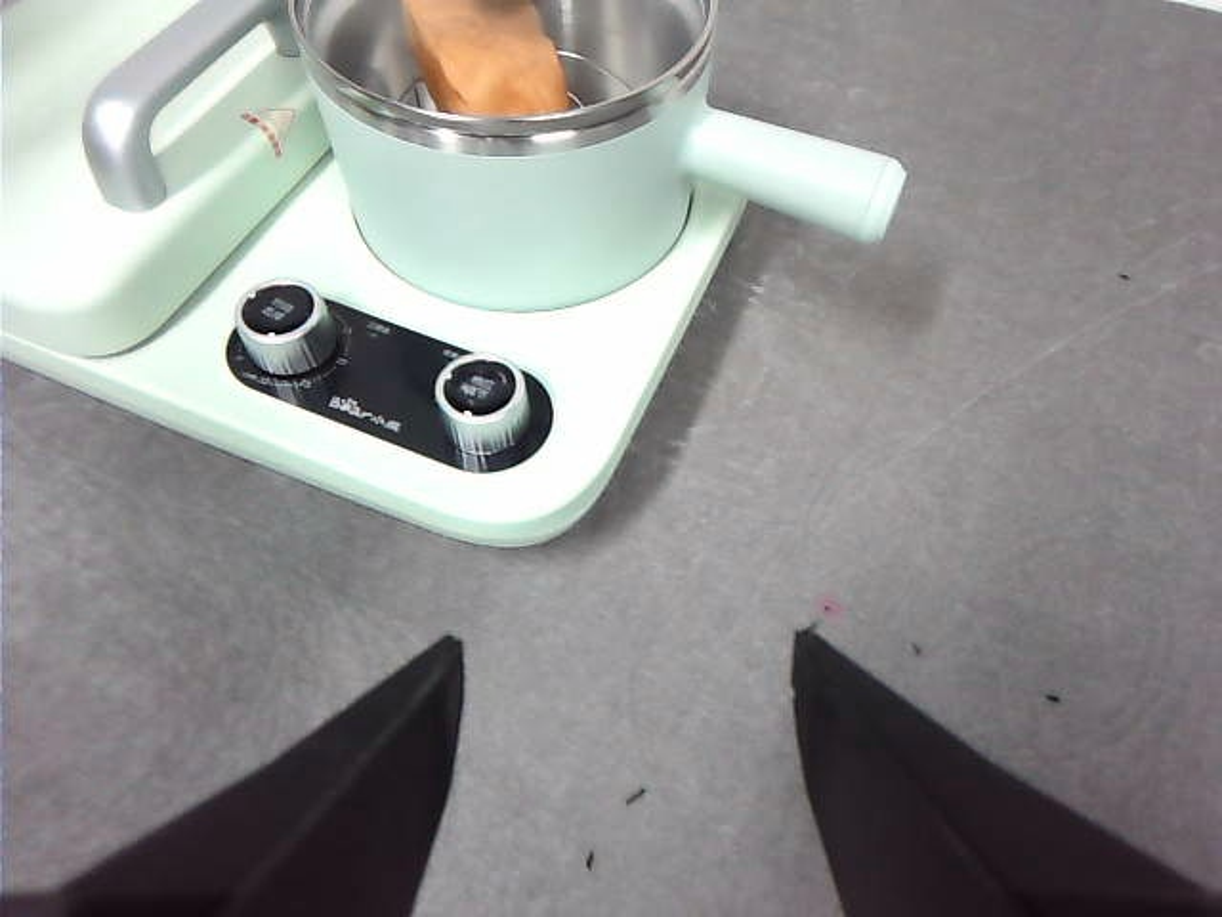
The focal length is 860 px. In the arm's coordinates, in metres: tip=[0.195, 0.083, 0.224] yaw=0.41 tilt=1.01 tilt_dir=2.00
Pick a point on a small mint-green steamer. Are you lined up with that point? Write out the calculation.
Small mint-green steamer: pixel (545, 211)
Spot straight below the gripper: (641, 913)
Gap right in the image ~ -0.033 m
Gap up in the image ~ 0.210 m
Image right, in the arm's axes = (cos(yaw), sin(yaw)) = (cos(0.41), sin(0.41)) = (0.917, 0.399)
Image up, in the arm's axes = (-sin(yaw), cos(yaw)) = (-0.399, 0.917)
Move = gap right * image right + gap up * image up = -0.033 * (0.917, 0.399) + 0.210 * (-0.399, 0.917) = (-0.114, 0.179) m
New position = tip + move = (0.195, 0.083) + (-0.114, 0.179) = (0.081, 0.262) m
Length of the move = sqrt((-0.114)**2 + 0.179**2) = 0.212 m
Lined up (within 0.02 m)? 0.212 >= 0.02, so no
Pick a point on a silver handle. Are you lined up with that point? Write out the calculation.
Silver handle: pixel (121, 109)
Spot straight below the gripper: (641, 913)
Gap right in the image ~ -0.187 m
Gap up in the image ~ 0.237 m
Image right, in the arm's axes = (cos(yaw), sin(yaw)) = (cos(0.41), sin(0.41)) = (0.917, 0.399)
Image up, in the arm's axes = (-sin(yaw), cos(yaw)) = (-0.399, 0.917)
Move = gap right * image right + gap up * image up = -0.187 * (0.917, 0.399) + 0.237 * (-0.399, 0.917) = (-0.266, 0.143) m
New position = tip + move = (0.195, 0.083) + (-0.266, 0.143) = (-0.071, 0.226) m
Length of the move = sqrt((-0.266)**2 + 0.143**2) = 0.302 m
Lined up (within 0.02 m)? 0.302 >= 0.02, so no
